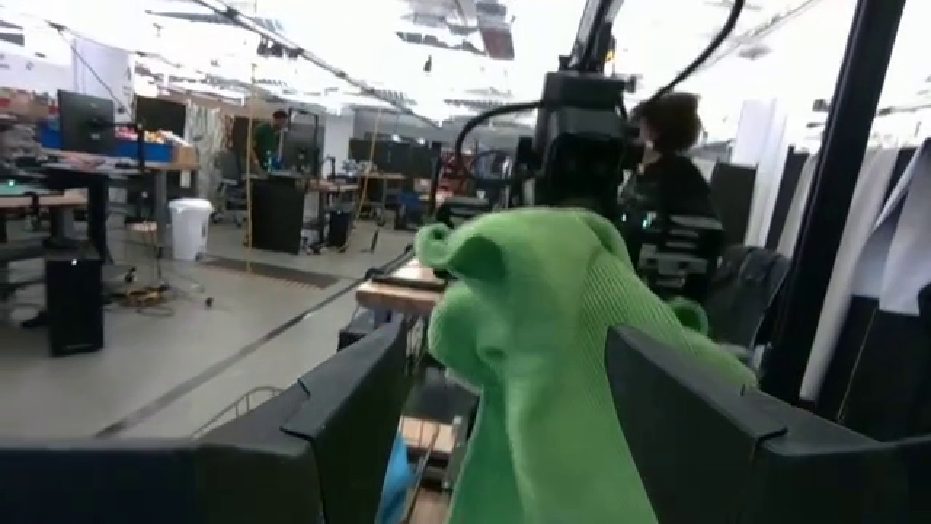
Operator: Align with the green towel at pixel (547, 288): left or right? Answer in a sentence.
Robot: Relative to my fingers, the green towel is on my right.
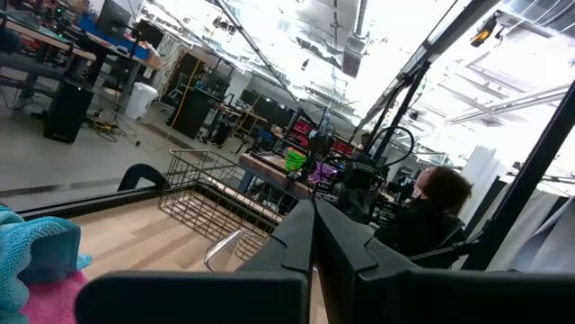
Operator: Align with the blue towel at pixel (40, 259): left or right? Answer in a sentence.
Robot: Relative to my fingers, the blue towel is on my left.
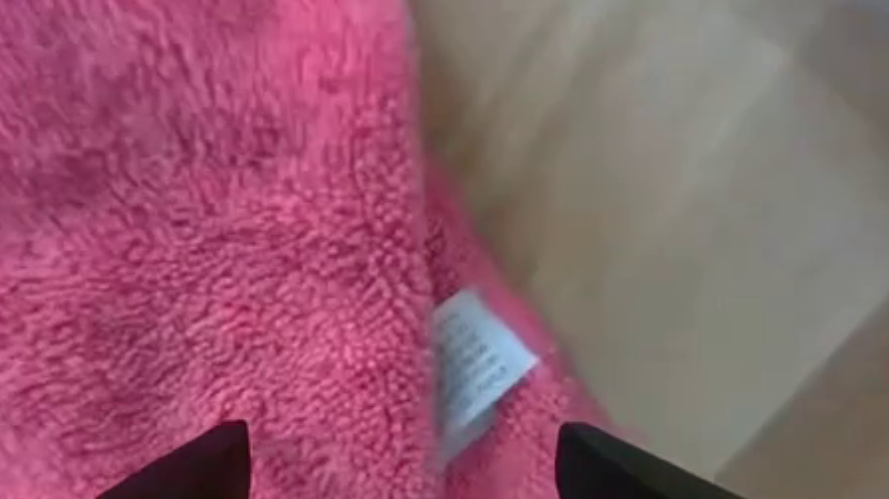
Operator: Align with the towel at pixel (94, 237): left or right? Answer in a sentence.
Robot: Relative to my fingers, the towel is on my left.
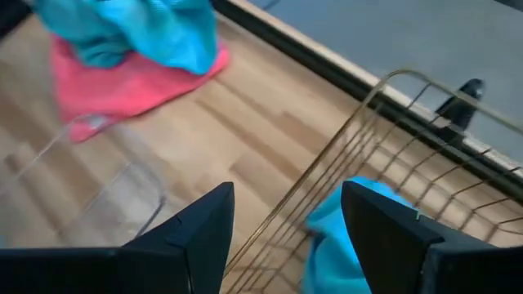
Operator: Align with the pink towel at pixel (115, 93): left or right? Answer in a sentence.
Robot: Relative to my fingers, the pink towel at pixel (115, 93) is on my left.
